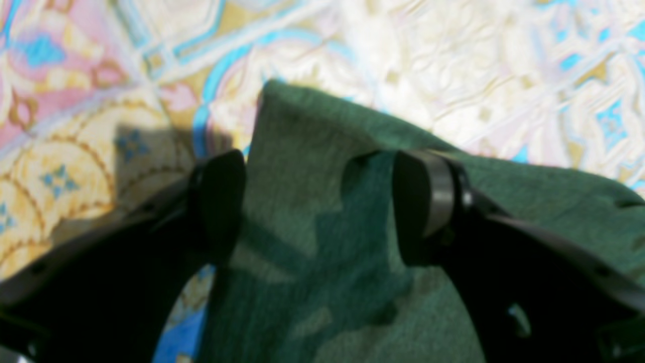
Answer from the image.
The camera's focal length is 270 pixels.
Which object lies further away from the lens, the surface at (530,18) or the surface at (316,165)?
surface at (530,18)
I'd like the distance from the camera to the surface at (182,267). In centimeters, please.
7.7
distance from camera to the surface at (541,47) in centimeters?
14.8
depth from camera for the surface at (610,209)
In centimeters, please.
15.2
Guess how far the surface at (347,44) is from the lens. In centimeters, please.
12.4
Give me the direct distance from the surface at (530,18) to the surface at (212,137). In centimeters, please.
17.4
